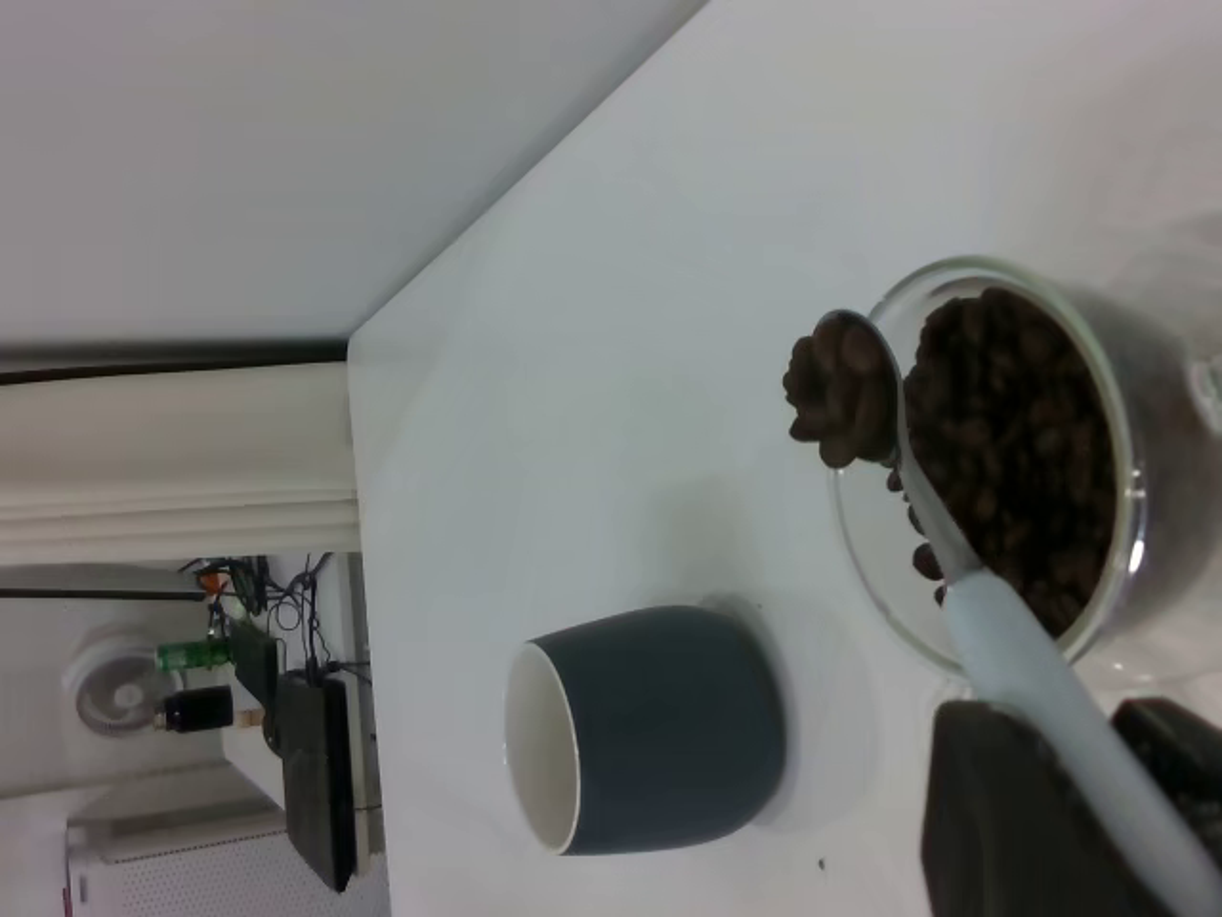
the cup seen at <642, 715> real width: 109 millimetres
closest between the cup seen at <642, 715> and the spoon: The spoon
